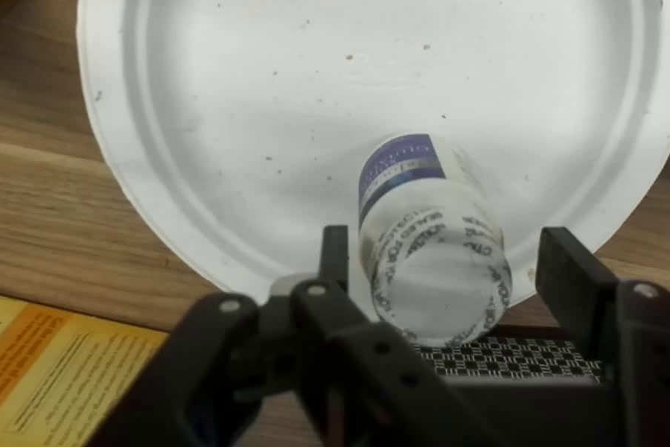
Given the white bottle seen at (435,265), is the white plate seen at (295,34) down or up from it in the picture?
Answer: up
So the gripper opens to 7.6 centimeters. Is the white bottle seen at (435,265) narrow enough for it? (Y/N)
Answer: Y.
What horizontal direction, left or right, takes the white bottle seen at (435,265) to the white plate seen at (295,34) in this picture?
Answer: left
